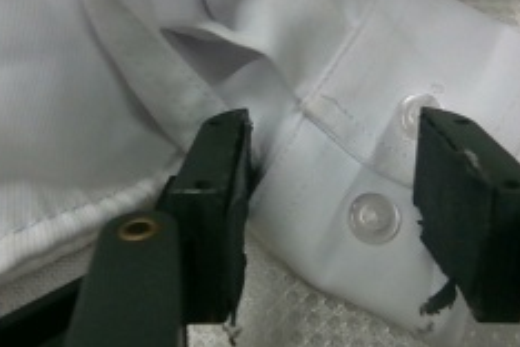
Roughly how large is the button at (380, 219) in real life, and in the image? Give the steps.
Actual size ≈ 1.0 cm
Opposite edges: (350, 219), (398, 219)
Apparent size = 398 - 350 = 48 px
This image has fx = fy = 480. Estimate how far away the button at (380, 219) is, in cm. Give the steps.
Distance = focal length * actual size / apparent size = 480 * 1.0 / 48 = 10.0 cm
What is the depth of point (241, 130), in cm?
9.2
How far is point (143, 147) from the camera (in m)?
0.124
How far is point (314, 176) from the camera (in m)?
0.103
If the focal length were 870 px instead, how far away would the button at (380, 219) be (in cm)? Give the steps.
Distance = focal length * actual size / apparent size = 870 * 1.0 / 48 = 18.1 cm
